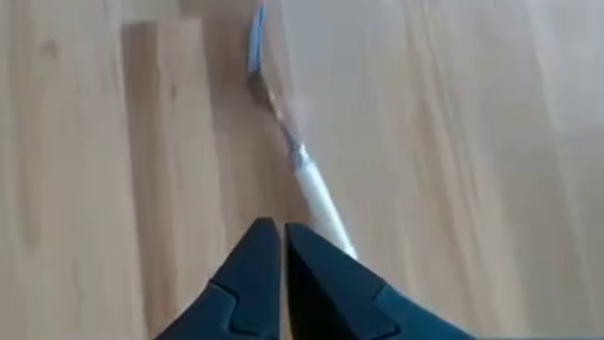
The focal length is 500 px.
> What is the distance between the camera and the spot at (62, 66)? (Unit: m) Format: JSON
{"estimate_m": 0.244}
> Give the 3D distance separating the spot at (62, 66) and the spot at (32, 121). (Unit: m) Format: JSON
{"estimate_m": 0.032}
> How much is the distance from the spot at (172, 19) to the spot at (207, 216)? (Unit: m) Format: JSON
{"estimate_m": 0.106}
> Is the separation between the spot at (216, 51) and the camera under 0.2 m? Format: JSON
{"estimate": false}
> What distance separates the spot at (505, 107) from the camera? (Unit: m) Format: JSON
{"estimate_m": 0.275}
> For this image, is the spot at (172, 19) less than 0.1 m away from the camera? Format: JSON
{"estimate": false}
> Please compute the straight-line distance between the spot at (287, 144) and the spot at (216, 51). (Unit: m) Format: JSON
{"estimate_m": 0.062}
